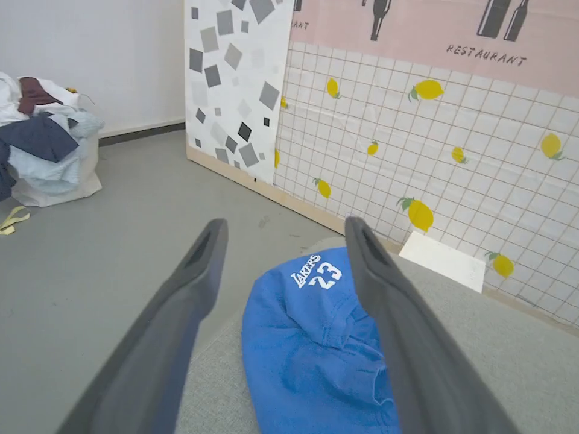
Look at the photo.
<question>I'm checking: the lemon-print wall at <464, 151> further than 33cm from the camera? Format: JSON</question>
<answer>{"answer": true}</answer>
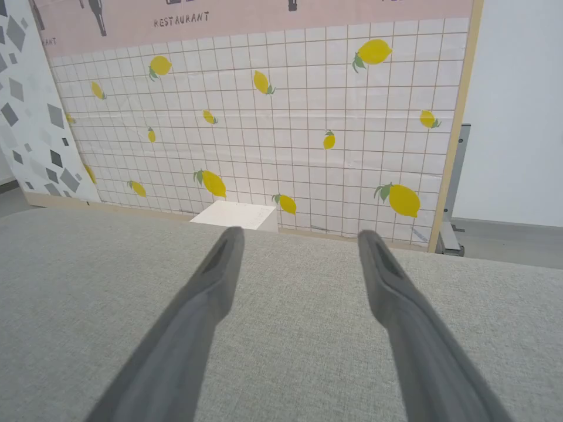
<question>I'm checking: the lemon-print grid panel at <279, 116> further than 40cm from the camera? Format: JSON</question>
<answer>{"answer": true}</answer>
